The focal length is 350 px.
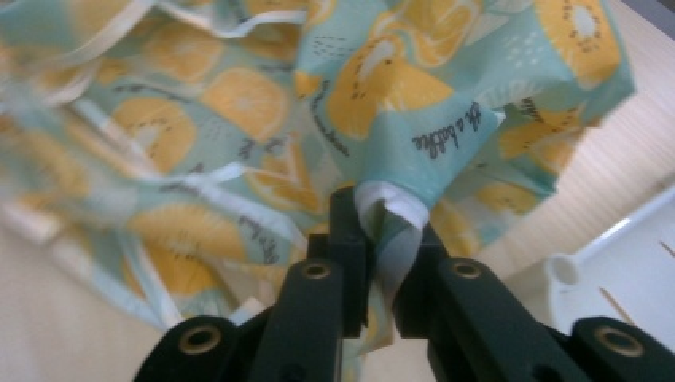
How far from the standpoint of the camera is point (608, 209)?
8.53 inches

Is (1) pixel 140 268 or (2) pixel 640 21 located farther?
(2) pixel 640 21

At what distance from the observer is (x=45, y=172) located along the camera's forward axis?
0.502 feet

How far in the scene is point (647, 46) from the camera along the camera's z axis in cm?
32.5

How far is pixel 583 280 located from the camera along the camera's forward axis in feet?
0.612

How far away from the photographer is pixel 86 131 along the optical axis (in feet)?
0.560

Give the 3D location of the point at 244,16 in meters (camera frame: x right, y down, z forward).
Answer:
(-0.055, -0.103, 0.204)

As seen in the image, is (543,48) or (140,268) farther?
(140,268)

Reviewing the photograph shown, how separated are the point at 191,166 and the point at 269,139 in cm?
4.1

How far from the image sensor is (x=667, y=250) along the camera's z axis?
0.210m

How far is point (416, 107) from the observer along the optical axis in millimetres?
84

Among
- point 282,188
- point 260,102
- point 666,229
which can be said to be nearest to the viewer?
point 282,188

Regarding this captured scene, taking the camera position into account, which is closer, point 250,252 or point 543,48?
point 543,48

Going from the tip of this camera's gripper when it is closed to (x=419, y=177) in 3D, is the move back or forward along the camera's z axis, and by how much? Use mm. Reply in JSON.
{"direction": "back", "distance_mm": 33}

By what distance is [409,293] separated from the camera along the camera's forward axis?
0.077 meters

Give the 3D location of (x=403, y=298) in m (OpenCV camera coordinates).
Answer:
(0.015, 0.024, 0.077)

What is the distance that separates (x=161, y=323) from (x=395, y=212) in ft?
0.331

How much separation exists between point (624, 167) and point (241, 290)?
0.265 m

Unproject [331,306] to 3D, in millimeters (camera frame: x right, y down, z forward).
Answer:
(-1, 20, 60)

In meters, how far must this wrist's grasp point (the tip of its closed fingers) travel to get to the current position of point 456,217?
0.070

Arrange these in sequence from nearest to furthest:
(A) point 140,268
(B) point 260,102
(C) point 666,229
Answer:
(A) point 140,268
(B) point 260,102
(C) point 666,229

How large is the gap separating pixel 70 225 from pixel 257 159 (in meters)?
0.084

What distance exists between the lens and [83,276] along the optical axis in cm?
14.0

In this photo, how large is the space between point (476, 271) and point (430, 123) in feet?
0.116

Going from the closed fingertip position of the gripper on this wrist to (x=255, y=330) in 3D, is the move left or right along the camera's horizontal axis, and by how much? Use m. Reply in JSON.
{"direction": "left", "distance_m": 0.024}

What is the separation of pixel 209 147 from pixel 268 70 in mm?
60

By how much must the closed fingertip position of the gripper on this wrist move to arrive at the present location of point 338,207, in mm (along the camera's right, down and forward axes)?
(-8, -2, -19)
